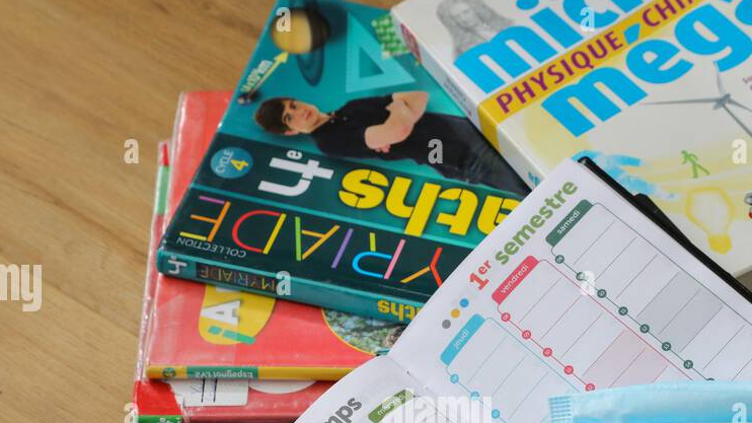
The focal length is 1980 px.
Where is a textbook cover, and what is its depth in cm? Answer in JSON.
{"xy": [336, 170], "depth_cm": 108.4}
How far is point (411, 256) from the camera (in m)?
1.051
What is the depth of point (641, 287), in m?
0.992
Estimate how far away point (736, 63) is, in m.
1.077
